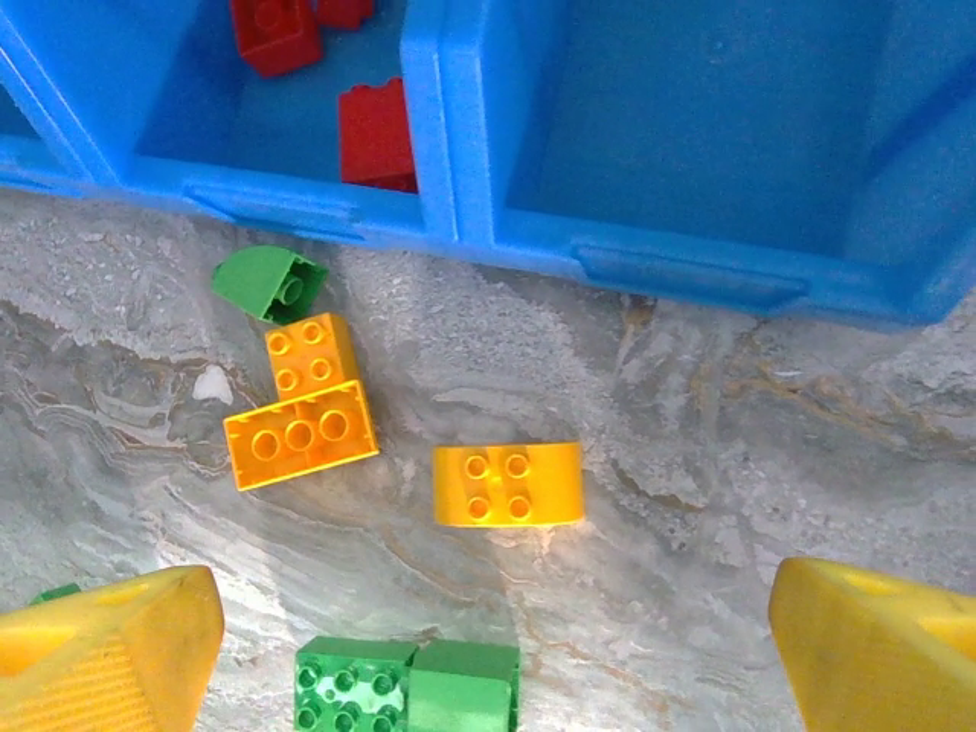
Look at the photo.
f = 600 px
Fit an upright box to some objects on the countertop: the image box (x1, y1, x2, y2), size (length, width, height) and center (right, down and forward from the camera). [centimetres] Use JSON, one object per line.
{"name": "yellow toy block", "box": [433, 442, 584, 528], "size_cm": [5.8, 3.1, 2.3], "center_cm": [0.8, 4.7, 24.1]}
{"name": "green toy block", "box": [212, 246, 328, 325], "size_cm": [3.2, 3.1, 3.1], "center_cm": [-9.5, -3.7, 26.3]}
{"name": "yellow toy block", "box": [265, 314, 360, 401], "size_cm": [3.5, 3.0, 2.3], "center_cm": [-7.4, -0.3, 26.1]}

